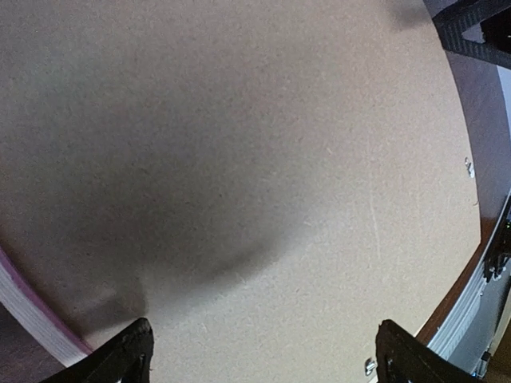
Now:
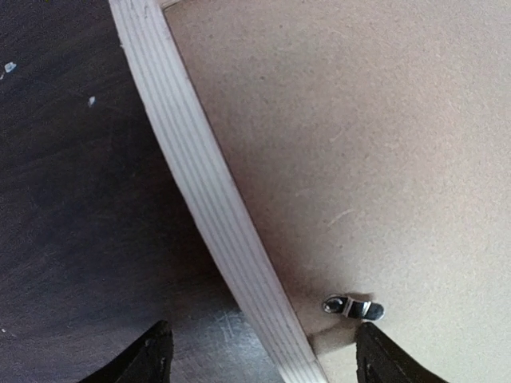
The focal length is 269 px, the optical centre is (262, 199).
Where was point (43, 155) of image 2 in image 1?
out of view
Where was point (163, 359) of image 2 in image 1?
on the gripper
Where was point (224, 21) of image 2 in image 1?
out of view
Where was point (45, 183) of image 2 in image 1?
out of view
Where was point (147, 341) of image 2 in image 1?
on the gripper
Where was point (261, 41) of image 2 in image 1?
out of view
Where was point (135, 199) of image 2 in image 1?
out of view
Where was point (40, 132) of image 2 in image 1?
out of view
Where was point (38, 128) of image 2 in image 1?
out of view
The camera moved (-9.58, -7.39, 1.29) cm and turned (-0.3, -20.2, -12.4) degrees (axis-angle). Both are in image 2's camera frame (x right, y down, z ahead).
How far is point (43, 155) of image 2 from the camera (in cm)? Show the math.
Same point in image 1: out of view, so can't triangulate
Depth ≈ 8.2 cm
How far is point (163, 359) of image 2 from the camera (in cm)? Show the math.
Same point in image 1: it moves with the camera, so can't triangulate
Depth ≈ 8.2 cm
